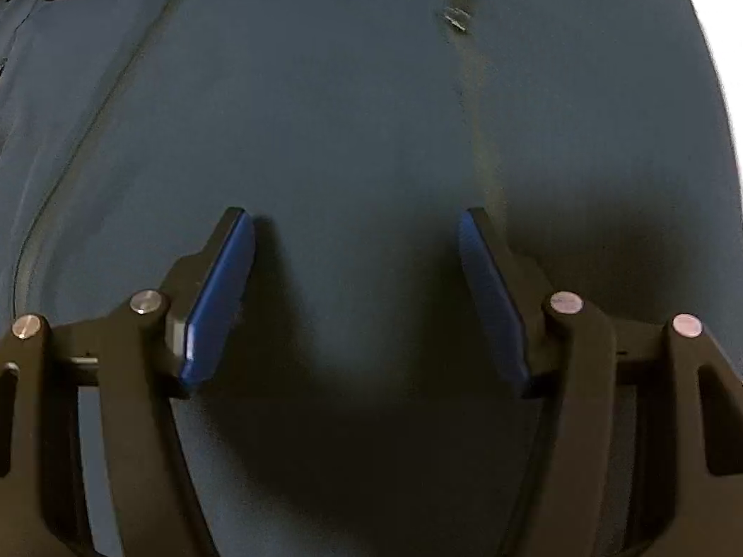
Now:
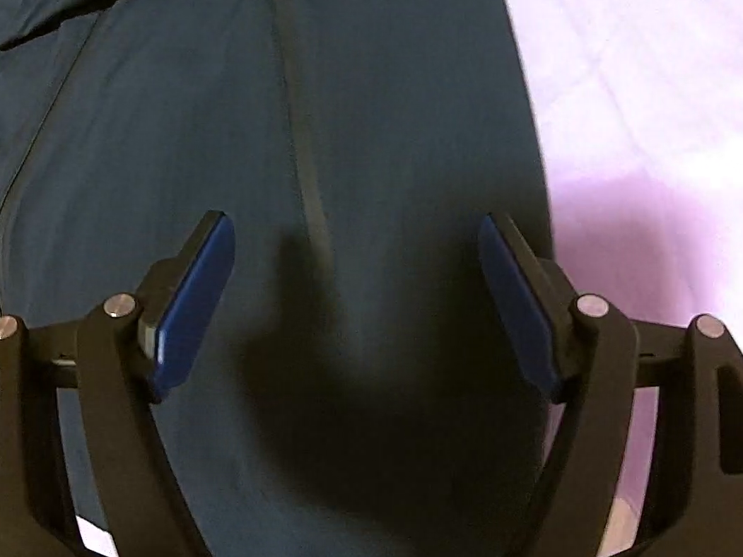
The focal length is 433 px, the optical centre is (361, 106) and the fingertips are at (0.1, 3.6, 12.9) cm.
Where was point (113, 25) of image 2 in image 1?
[202, 4]
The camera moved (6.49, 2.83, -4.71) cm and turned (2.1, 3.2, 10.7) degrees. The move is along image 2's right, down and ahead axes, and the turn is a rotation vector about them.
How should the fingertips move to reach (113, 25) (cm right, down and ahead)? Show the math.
In image 1: (202, 4)
Lens distortion: too large to triangulate
Estimated depth: about 24.5 cm
Right of the camera: about -16.2 cm
Down from the camera: about -5.3 cm
Offset = (right, down, depth) - fingertips = (-16.2, -5.3, 24.5) - (0.1, 3.6, 12.9) = (-16.3, -8.9, 11.6) cm
If I closed now, would that point be between the fingertips? no
